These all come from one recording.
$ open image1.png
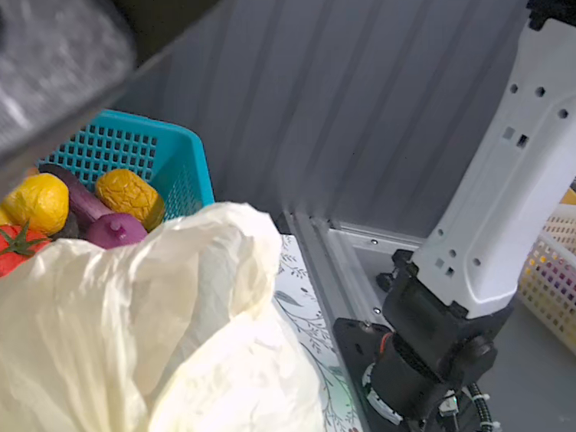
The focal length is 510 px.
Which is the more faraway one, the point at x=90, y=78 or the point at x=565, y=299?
point at x=565, y=299
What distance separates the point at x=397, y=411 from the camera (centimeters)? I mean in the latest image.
50.3
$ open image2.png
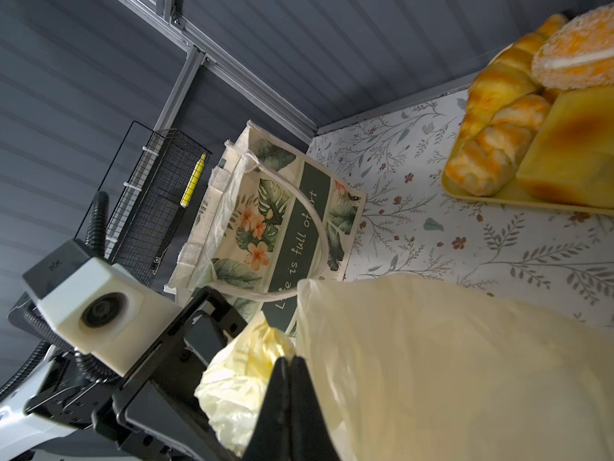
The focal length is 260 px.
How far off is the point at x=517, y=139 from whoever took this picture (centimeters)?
29.0
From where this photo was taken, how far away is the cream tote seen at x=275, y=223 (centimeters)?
40.9
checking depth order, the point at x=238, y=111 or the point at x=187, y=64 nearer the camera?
point at x=187, y=64
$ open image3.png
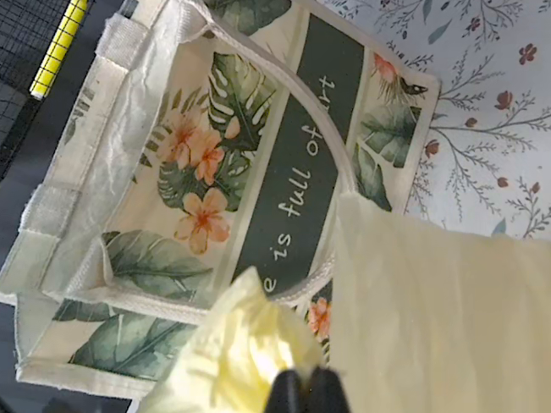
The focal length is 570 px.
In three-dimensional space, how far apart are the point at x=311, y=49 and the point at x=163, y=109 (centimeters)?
13.6
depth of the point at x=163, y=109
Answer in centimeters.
35.3
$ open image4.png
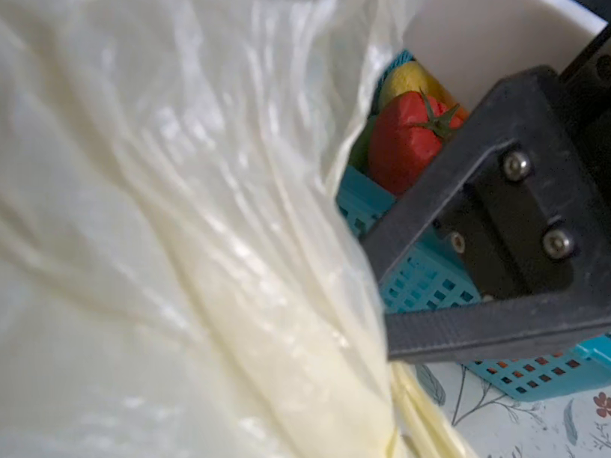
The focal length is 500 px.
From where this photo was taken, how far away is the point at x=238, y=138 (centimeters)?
6.6
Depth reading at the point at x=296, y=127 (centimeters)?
7.1
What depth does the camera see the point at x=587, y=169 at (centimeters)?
12.1
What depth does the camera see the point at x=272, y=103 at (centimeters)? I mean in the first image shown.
68.0
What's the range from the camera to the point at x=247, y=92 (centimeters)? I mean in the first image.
66.3
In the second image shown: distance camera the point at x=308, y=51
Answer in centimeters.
54.0
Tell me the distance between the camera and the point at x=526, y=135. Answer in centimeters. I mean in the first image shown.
37.1
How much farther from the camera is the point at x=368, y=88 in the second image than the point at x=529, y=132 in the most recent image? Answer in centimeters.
45.5
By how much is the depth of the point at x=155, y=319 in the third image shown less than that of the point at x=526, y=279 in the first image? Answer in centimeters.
38.0
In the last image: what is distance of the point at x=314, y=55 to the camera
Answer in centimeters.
7.7
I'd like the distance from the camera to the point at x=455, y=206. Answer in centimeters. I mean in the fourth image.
14.2
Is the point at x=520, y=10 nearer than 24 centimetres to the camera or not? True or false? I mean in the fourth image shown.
True
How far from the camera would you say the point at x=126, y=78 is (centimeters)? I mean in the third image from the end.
56.6
